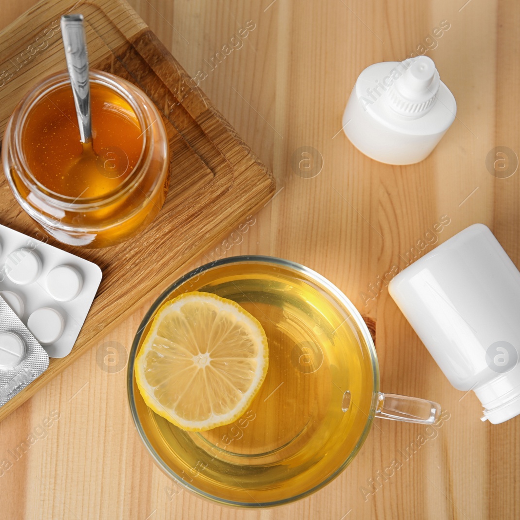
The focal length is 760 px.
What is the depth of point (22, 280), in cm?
33.9
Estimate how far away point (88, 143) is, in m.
0.300
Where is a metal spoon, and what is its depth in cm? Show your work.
Position in the image: (78, 69)
Edges: (71, 15), (87, 143)
Span in pixels = √((87 − 71)² + (143 − 15)²) = 129 px
True span ≈ 4.3 cm
Distance = focal length × true span / span in pixels = 760 × 4.3 / 129 = 25.3 cm
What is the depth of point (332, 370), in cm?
34.0
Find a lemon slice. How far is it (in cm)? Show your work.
Position in the image: (201, 361)
Edges: (174, 423), (229, 300)
Span in pixels = √((229 − 174)² + (423 − 300)²) = 135 px
True span ≈ 5.7 cm
Distance = focal length × true span / span in pixels = 760 × 5.7 / 135 = 32.1 cm
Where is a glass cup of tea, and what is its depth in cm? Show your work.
Position in the image: (289, 396)
Edges: (217, 501), (336, 288)
Span in pixels = √((336 − 217)² + (501 − 288)²) = 244 px
True span ≈ 10.8 cm
Distance = focal length × true span / span in pixels = 760 × 10.8 / 244 = 33.6 cm
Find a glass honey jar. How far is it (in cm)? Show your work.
Position in the image: (88, 175)
Edges: (32, 89), (142, 229)
Span in pixels = √((142 − 32)² + (229 − 89)²) = 178 px
True span ≈ 7.1 cm
Distance = focal length × true span / span in pixels = 760 × 7.1 / 178 = 30.3 cm
